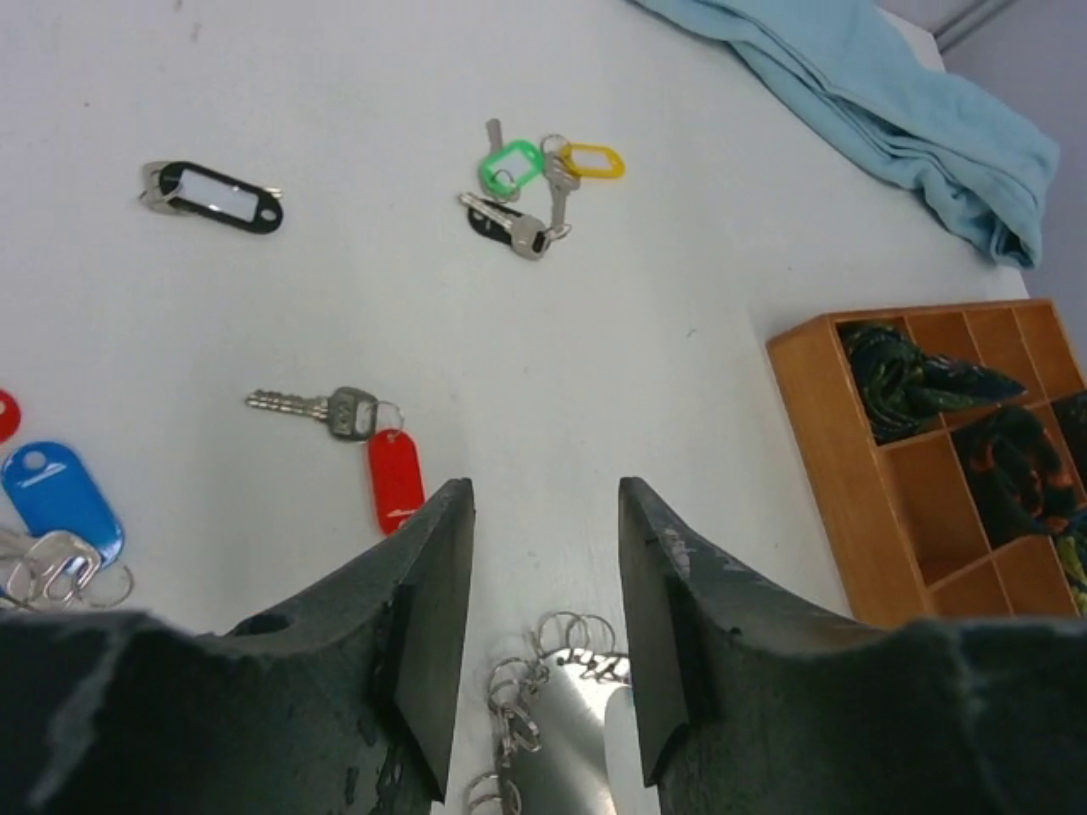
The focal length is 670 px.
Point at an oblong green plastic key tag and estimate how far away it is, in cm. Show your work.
Pixel: (515, 165)
Edge pixels: (500, 150), (523, 185)
Size in the image = sqrt((523 - 500)^2 + (185 - 150)^2) = 42 px
Physical size: about 2.3 cm
Distance from the camera = focal length * physical size / size in the image = 670 * 2.3 / 42 = 36.7 cm
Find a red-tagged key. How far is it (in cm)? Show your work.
Pixel: (391, 450)
Edge pixels: (373, 484), (422, 477)
Size in the image = sqrt((422 - 373)^2 + (484 - 477)^2) = 49 px
Physical size: about 2.1 cm
Distance from the camera = focal length * physical size / size in the image = 670 * 2.1 / 49 = 28.7 cm
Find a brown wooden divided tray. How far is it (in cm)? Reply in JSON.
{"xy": [901, 564], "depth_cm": 38.0}
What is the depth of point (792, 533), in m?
0.402
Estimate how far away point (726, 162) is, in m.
0.479
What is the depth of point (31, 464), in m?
0.219
